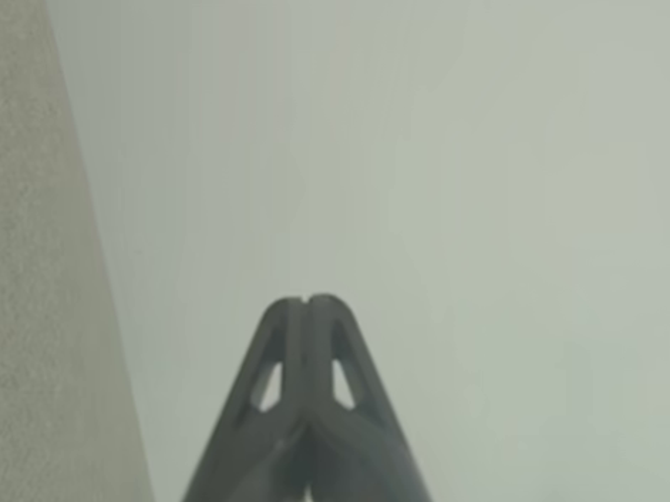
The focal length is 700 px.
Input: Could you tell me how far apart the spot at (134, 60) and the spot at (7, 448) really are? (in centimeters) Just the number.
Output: 40.1
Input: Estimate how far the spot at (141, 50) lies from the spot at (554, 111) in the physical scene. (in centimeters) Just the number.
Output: 35.3
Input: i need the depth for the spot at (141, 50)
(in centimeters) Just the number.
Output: 59.5
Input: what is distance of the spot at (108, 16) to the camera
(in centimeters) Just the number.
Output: 58.1
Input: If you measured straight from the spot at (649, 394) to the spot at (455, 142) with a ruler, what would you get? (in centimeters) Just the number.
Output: 34.4
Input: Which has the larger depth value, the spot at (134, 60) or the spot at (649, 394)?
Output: spot at (649, 394)
